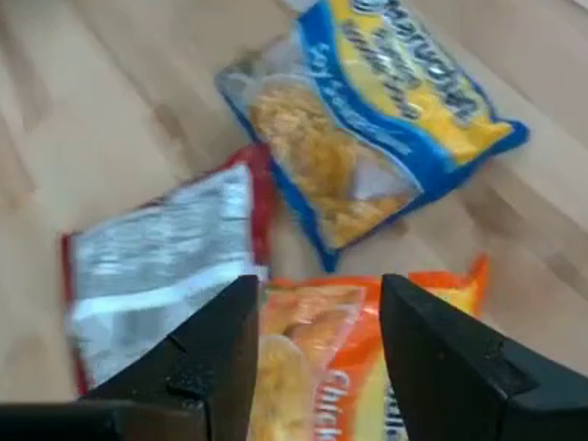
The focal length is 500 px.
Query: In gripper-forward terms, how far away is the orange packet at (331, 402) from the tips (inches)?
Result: Approx. 2.7 inches
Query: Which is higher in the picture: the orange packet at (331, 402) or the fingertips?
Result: The fingertips
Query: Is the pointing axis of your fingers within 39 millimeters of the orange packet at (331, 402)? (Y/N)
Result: N
